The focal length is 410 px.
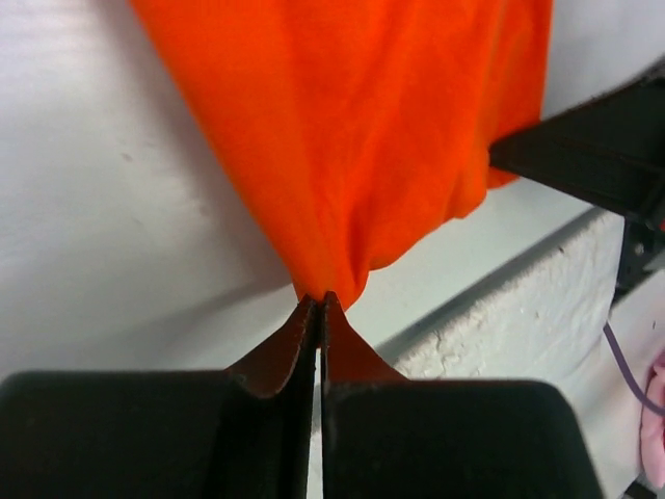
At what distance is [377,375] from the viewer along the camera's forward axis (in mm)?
78

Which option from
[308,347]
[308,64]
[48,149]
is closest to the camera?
[308,347]

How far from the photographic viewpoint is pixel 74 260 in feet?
0.436

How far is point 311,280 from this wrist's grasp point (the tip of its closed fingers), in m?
0.019

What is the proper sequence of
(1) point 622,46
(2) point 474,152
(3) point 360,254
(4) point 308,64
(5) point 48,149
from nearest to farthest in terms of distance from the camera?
(5) point 48,149, (4) point 308,64, (3) point 360,254, (2) point 474,152, (1) point 622,46

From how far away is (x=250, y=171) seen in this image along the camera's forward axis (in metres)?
0.146

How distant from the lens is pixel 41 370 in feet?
0.446

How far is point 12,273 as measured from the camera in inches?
4.91

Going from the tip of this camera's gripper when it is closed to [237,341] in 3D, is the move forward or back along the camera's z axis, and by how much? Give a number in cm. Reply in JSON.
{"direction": "forward", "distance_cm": 2.7}

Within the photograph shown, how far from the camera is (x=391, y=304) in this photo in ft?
0.730

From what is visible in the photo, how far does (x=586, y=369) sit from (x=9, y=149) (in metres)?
0.463

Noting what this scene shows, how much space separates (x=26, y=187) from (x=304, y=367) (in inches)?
4.11

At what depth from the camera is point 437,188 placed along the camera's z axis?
199mm

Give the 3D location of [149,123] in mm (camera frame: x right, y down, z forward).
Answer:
(-64, -43, 134)

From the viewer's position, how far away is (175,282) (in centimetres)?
15.4

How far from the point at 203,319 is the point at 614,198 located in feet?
0.660

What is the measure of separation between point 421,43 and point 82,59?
132 millimetres

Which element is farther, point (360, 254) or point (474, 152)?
point (474, 152)

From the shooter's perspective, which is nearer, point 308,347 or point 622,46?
point 308,347

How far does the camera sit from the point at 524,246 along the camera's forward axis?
281mm

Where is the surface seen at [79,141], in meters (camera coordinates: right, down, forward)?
(-0.081, -0.035, 0.125)

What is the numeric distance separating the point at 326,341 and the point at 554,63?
0.794 ft

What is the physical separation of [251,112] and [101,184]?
2.18 inches

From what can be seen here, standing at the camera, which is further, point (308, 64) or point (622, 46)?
point (622, 46)

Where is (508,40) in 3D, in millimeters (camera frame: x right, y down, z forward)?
(86, -108, 204)

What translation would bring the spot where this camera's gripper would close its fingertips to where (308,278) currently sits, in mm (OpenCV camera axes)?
(-4, -14, 13)

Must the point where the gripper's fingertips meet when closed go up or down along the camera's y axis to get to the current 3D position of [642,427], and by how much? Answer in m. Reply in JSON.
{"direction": "down", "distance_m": 0.216}
